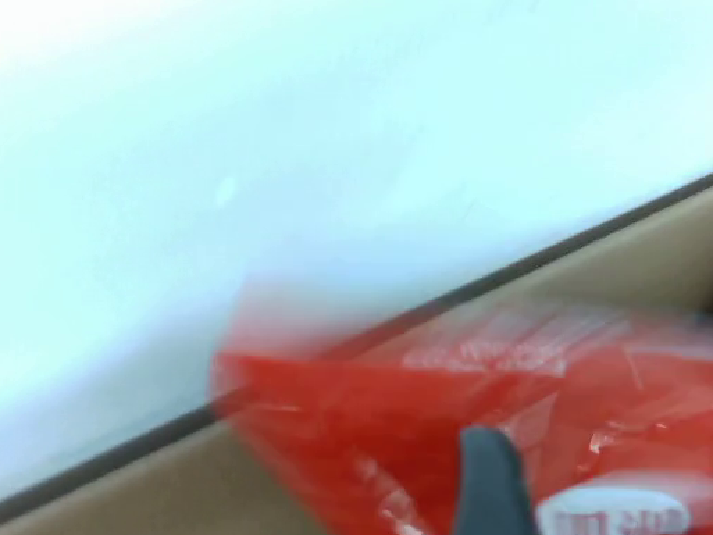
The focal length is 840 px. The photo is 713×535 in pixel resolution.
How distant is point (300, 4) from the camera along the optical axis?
174mm

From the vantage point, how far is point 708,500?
0.15 m

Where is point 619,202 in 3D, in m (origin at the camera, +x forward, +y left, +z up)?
(0.282, -0.087, 0.022)

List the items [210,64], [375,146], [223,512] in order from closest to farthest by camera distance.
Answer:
[210,64]
[375,146]
[223,512]

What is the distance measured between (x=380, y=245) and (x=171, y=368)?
7.3cm

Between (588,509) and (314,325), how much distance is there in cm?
12.8

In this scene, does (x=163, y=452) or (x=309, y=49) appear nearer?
(x=309, y=49)

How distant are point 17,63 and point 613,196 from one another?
7.54 inches

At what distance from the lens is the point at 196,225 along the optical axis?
0.688 feet

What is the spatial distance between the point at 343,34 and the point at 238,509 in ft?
0.52

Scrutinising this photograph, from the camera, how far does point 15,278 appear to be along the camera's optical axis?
19.9 centimetres

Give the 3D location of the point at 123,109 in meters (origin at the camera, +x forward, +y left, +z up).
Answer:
(0.176, 0.049, 0.033)

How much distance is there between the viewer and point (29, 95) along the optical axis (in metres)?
0.16

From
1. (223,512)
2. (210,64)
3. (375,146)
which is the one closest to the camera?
(210,64)

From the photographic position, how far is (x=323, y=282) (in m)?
0.25

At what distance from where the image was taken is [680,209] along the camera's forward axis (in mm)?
298

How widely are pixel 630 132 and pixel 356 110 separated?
0.318 feet

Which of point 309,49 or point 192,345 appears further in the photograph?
point 192,345

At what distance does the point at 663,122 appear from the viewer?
0.843 ft

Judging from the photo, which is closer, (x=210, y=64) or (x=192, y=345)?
(x=210, y=64)

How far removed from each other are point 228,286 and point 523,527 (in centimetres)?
15.8

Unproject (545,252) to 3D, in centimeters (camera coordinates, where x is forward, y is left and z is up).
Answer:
(28.8, -6.5, 0.5)

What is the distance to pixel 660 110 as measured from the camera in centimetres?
25.2
